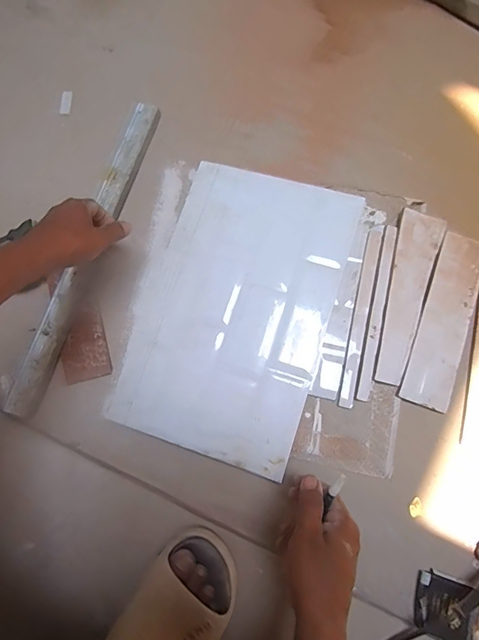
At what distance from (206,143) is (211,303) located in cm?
26.5

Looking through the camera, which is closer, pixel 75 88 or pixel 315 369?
pixel 315 369

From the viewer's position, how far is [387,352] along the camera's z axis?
1.790ft

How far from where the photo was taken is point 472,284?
561 millimetres

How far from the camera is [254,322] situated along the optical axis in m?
0.545

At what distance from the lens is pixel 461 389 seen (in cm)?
53.6

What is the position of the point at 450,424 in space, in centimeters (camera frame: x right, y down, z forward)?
(28.1, 13.9, 53.8)

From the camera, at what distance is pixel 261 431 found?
1.708 ft

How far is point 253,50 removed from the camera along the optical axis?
25.86 inches

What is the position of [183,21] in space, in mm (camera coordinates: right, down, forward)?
(-93, -490, 662)

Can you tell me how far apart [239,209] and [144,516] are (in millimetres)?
438

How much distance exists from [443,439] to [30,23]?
0.936 metres

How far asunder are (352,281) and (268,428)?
226 mm

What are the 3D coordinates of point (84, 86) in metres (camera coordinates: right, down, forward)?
(-0.257, -0.387, 0.667)

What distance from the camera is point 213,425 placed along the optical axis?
1.739 ft

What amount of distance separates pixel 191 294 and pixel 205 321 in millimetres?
44

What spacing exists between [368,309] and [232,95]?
40.6 cm

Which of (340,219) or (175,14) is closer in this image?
(340,219)

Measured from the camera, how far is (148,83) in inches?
25.97

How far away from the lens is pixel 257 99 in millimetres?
644
